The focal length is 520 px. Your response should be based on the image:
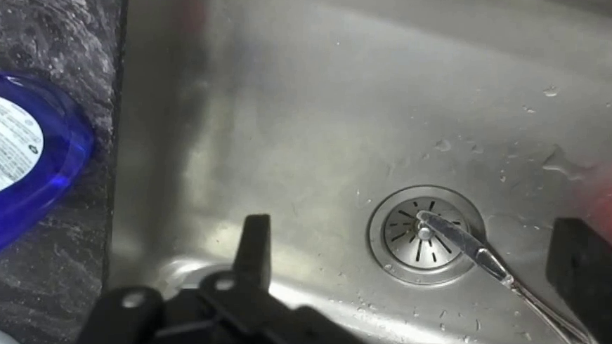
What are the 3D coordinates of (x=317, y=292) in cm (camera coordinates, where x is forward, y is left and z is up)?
(56.0, -1.3, -13.1)

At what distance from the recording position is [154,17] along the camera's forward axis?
0.39 meters

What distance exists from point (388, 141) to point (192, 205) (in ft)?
0.72

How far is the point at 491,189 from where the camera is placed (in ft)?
1.58

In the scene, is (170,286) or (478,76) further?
(170,286)

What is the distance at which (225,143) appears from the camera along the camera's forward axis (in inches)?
20.33

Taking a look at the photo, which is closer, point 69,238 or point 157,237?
point 69,238

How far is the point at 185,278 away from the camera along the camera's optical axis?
0.55 metres

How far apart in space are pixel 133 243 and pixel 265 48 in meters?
0.22

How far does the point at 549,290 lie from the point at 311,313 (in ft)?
1.61

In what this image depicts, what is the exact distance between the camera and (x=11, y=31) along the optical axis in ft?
1.17

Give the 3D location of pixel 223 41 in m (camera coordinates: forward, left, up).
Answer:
(0.471, 0.075, 0.119)

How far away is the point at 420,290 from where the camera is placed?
542mm

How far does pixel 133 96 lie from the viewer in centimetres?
39.1

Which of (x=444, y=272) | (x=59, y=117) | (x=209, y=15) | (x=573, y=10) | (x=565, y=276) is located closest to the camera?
(x=565, y=276)

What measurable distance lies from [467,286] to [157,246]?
328 millimetres

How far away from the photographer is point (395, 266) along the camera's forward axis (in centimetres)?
53.9

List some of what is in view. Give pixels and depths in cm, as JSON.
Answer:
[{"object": "sink", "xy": [303, 112], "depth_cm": 48.8}, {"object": "drain", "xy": [411, 248], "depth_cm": 52.8}]
